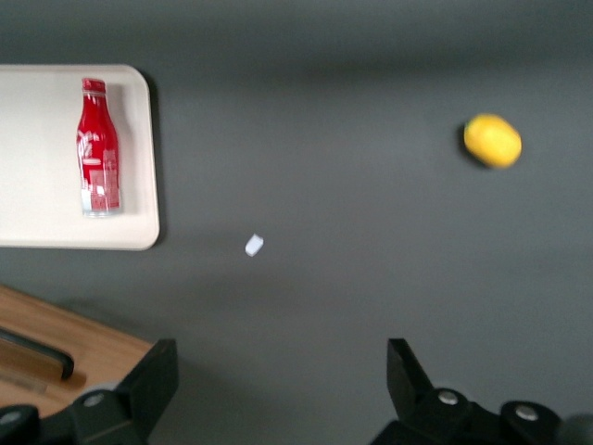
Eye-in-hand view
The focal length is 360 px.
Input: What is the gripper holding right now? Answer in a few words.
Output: Nothing, it's empty
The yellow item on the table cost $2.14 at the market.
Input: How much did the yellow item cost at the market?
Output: The yellow item cost $2.14.
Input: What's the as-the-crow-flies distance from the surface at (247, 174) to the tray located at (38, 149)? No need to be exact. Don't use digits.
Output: thirty-two centimetres
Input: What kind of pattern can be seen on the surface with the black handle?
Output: It has a light brown wood grain.
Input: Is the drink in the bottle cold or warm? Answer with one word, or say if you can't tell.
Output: Unknown
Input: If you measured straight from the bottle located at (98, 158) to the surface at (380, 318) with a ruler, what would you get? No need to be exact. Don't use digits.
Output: forty-eight centimetres
